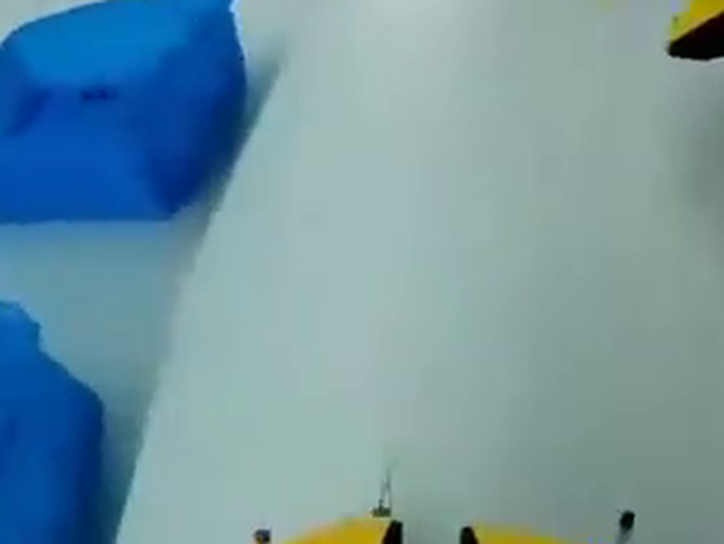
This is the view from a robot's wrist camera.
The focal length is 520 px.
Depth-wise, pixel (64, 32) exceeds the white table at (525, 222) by 5.8cm.
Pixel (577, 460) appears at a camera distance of 13.5cm.
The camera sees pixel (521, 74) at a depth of 23.2cm.
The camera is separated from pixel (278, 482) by 14.2cm.
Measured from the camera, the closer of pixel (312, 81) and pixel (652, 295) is pixel (652, 295).
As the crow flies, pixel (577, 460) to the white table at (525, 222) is 8.9cm.
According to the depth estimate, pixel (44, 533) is 12.0cm from the camera.
